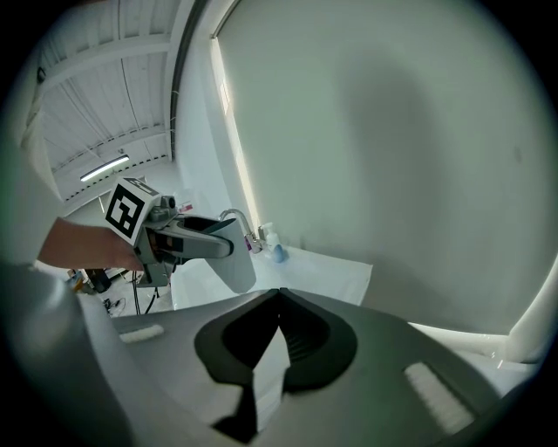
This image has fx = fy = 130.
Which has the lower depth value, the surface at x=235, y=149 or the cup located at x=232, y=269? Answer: the cup located at x=232, y=269
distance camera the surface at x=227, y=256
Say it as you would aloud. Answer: six inches
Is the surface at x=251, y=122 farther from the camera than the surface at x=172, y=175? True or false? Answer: false
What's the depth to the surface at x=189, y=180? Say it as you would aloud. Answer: eighty-one inches
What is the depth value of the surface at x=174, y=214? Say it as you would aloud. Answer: seven inches
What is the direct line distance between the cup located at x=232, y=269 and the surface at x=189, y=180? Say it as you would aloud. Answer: one hundred inches
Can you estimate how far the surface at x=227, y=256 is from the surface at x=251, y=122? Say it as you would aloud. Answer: thirty-one inches
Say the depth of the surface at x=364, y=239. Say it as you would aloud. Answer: eighteen inches
